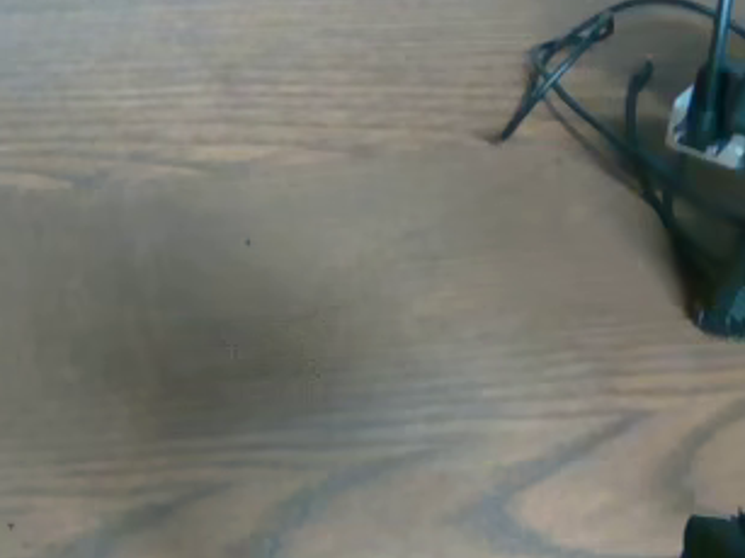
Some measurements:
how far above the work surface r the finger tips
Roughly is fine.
The tips are 0.28 m up.

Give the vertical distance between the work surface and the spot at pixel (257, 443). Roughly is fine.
Its height is 0.00 m.

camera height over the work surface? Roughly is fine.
The camera is at 0.38 m.

